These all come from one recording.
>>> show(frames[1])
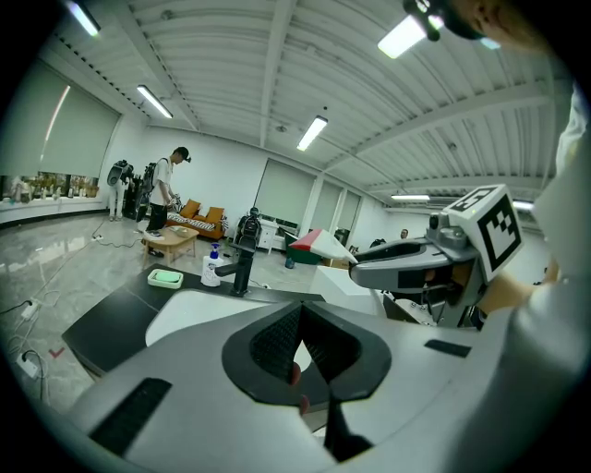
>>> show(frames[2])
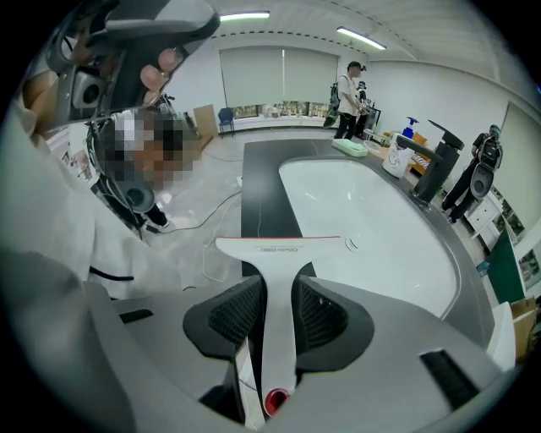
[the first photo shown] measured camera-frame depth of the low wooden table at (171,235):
1.4 meters
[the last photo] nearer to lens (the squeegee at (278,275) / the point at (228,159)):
the squeegee at (278,275)
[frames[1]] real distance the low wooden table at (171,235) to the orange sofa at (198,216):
1.8 meters
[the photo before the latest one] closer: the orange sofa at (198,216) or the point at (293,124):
the point at (293,124)
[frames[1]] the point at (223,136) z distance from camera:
2.9 meters
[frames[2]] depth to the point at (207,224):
1.1 meters
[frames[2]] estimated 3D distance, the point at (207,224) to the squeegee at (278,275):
1.2 meters
